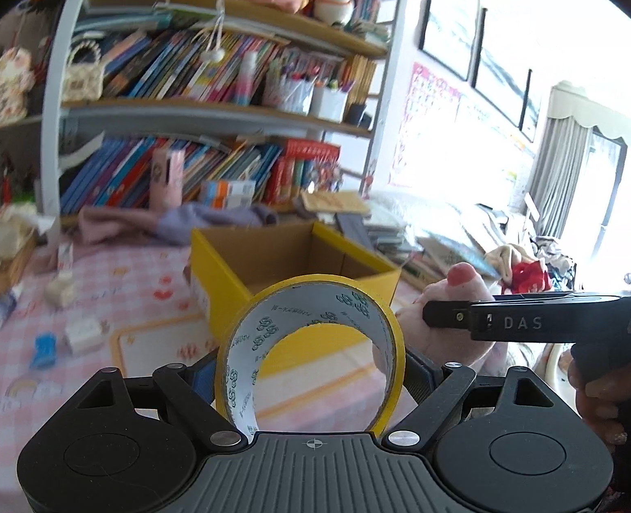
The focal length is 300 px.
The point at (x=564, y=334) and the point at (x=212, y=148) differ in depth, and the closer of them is the point at (x=564, y=334).
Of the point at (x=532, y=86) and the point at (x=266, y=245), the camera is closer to the point at (x=266, y=245).
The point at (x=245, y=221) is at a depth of 29.9 inches.
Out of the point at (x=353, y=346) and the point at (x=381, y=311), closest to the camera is the point at (x=381, y=311).
